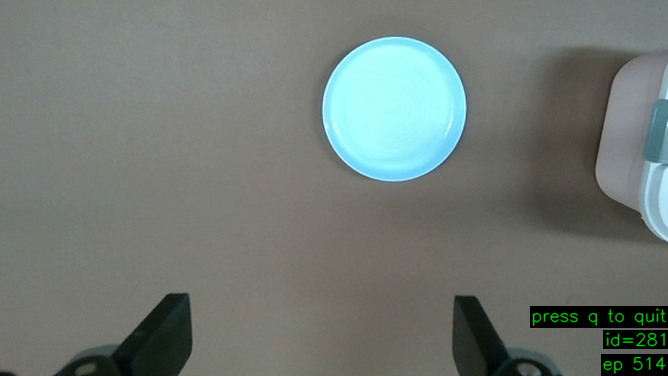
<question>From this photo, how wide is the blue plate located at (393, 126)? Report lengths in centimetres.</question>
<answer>18.8</answer>
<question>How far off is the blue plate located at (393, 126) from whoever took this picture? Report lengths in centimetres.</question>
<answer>59.3</answer>
